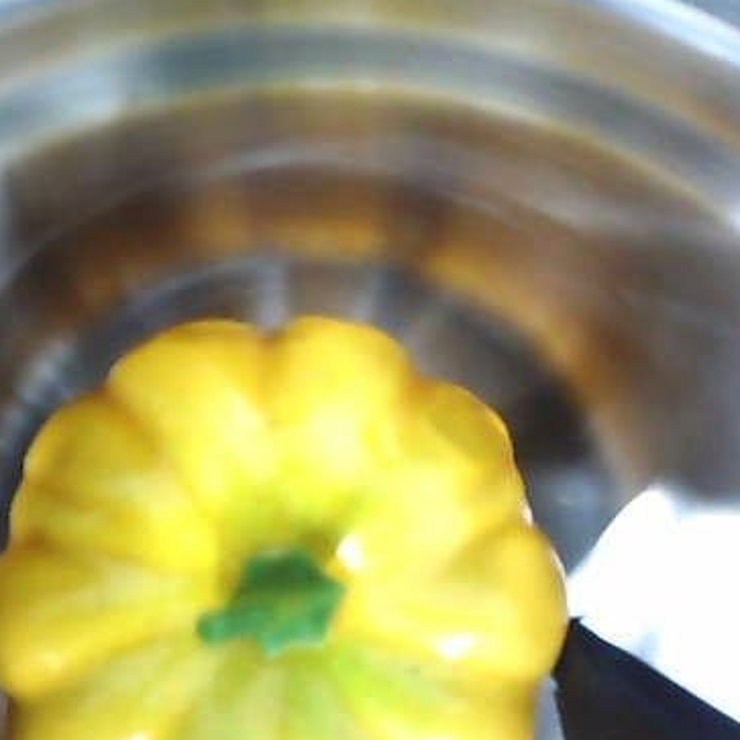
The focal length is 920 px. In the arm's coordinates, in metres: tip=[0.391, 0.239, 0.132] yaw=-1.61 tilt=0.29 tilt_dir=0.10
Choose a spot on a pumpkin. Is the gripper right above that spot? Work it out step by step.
Pumpkin: pixel (272, 604)
Where the gripper would land: (280, 653)
Error right in the image ≈ -0.001 m
Error up in the image ≈ 0.014 m
Image right, in the arm's axes = (cos(yaw), sin(yaw)) = (cos(-1.61), sin(-1.61)) = (-0.039, -0.999)
Image up, in the arm's axes = (-sin(yaw), cos(yaw)) = (0.999, -0.039)
Move = error right × image right + error up × image up = -0.001 × (-0.039, -0.999) + 0.014 × (0.999, -0.039) = (0.014, 0.000) m
New position = tip + move = (0.391, 0.239) + (0.014, 0.000) = (0.405, 0.239) m
Distance to move = √(0.014² + 0.000²) = 0.014 m
Lined up (within 0.02 m)? 0.014 < 0.02, so yes
